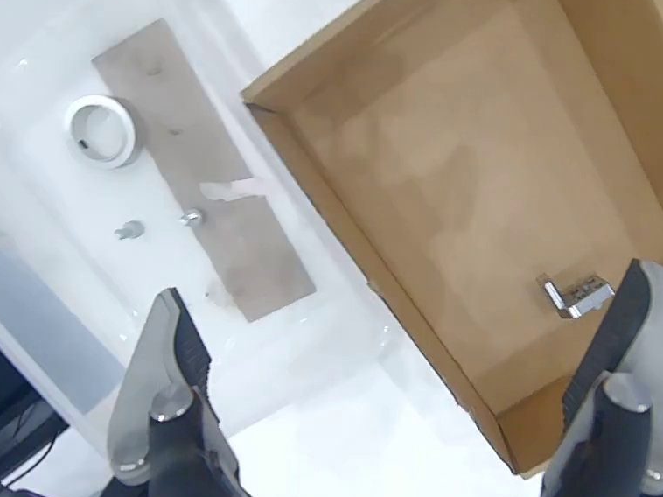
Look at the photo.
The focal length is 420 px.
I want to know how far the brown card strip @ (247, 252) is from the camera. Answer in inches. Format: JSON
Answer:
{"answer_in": 12.4}
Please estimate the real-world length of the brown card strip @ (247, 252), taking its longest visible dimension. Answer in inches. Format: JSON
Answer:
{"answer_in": 8.6}
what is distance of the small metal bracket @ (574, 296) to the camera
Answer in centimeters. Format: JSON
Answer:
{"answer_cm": 32.1}
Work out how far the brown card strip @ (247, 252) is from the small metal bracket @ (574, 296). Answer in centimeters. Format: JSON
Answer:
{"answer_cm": 25.0}
